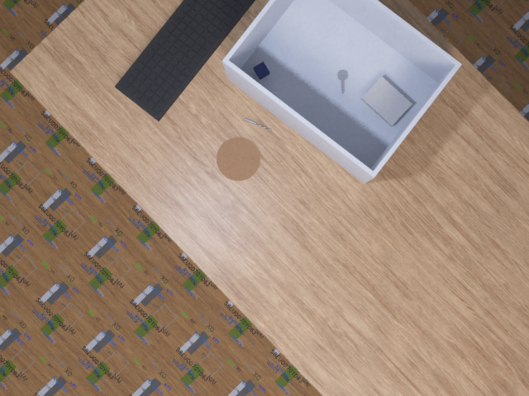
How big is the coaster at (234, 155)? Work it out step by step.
Physical span ~ 10.0 cm
Endpoints: (222, 143), (253, 174)
Apparent span = sqrt((253 - 222)**2 + (174 - 143)**2) = 44 px
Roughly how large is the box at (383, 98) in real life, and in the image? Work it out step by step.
Physical span ~ 9.3 cm
Endpoints: (371, 87), (401, 115)
Apparent span = sqrt((401 - 371)**2 + (115 - 87)**2) = 41 px
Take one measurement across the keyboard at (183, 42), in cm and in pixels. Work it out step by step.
Physical span ~ 12.7 cm
Endpoints: (163, 26), (206, 60)
Apparent span = sqrt((206 - 163)**2 + (60 - 26)**2) = 55 px
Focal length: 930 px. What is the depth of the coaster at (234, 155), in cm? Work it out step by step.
Distance = focal length * physical span / apparent span = 930 * 10.0 / 44 = 211.4 cm
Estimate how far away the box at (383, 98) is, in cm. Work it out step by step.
Distance = focal length * physical span / apparent span = 930 * 9.3 / 41 = 211.0 cm
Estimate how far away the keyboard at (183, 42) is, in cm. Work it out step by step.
Distance = focal length * physical span / apparent span = 930 * 12.7 / 55 = 214.7 cm
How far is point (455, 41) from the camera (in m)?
3.085
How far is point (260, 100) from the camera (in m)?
2.078
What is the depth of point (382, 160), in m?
1.921
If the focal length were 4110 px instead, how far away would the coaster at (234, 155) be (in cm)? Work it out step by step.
Distance = focal length * physical span / apparent span = 4110 * 10.0 / 44 = 934.1 cm
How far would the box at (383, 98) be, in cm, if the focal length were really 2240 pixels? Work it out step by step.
Distance = focal length * physical span / apparent span = 2240 * 9.3 / 41 = 508.1 cm
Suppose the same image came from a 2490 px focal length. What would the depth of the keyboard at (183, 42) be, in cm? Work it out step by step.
Distance = focal length * physical span / apparent span = 2490 * 12.7 / 55 = 575.0 cm
